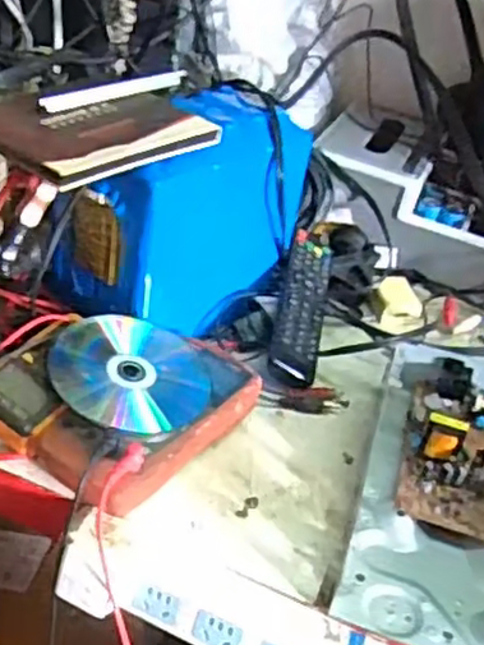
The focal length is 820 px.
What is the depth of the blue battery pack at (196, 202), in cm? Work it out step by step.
Edge pixels: (281, 107), (88, 314)
Real size across the line of sight ≈ 23.2 cm
Size in pixels = sqrt((281 - 88)^2 + (314 - 107)^2) = 283 px
Distance from the camera = focal length * real size / size in pixels = 820 * 23.2 / 283 = 67.2 cm
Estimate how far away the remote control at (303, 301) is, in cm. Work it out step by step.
Edge pixels: (311, 232), (287, 386)
Real size across the line of sight ≈ 13.3 cm
Size in pixels = sqrt((311 - 287)^2 + (386 - 232)^2) = 156 px
Distance from the camera = focal length * real size / size in pixels = 820 * 13.3 / 156 = 69.9 cm
